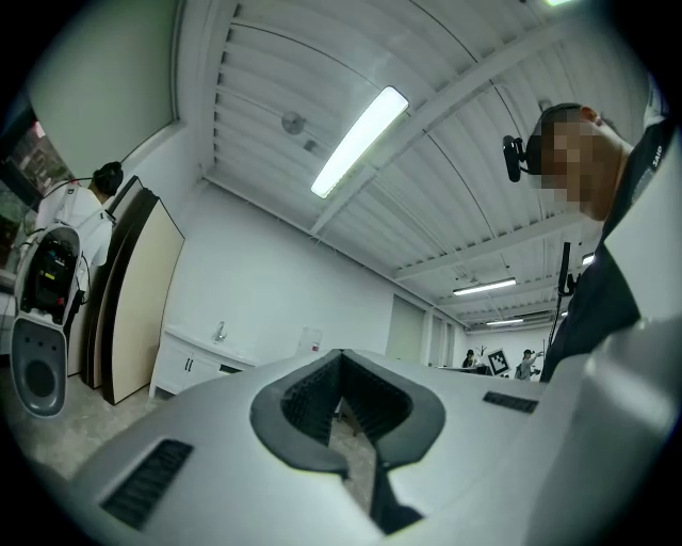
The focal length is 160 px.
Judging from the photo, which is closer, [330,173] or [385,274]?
[330,173]

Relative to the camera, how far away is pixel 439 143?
112.5cm

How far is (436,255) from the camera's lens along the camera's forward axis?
8.482 feet

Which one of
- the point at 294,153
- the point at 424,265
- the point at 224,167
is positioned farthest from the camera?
the point at 424,265

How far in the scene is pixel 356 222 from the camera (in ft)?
7.99

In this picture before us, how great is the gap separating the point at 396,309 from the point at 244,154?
4.07 m

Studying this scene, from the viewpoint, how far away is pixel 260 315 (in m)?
2.02

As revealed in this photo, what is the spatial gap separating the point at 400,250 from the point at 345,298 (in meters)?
1.29

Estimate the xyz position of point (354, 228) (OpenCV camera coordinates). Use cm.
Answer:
(20.3, -67.8, 256.9)

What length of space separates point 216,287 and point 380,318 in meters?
2.88

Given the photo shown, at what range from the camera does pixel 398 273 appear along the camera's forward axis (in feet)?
10.96

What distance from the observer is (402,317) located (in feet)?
12.11

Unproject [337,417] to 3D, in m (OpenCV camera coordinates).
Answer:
(-0.070, 2.314, 2.026)

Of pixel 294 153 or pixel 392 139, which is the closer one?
pixel 392 139

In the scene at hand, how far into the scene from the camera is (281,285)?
90.28 inches

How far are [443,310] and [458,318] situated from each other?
721 millimetres

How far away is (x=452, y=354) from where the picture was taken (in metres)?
4.14
